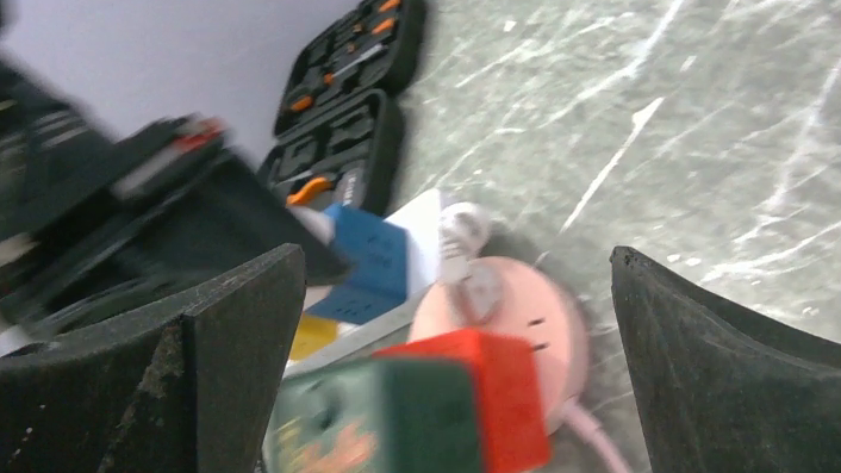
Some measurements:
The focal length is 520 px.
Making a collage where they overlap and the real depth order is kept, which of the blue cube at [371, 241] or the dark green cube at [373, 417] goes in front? The dark green cube
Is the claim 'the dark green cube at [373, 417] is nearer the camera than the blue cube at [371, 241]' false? No
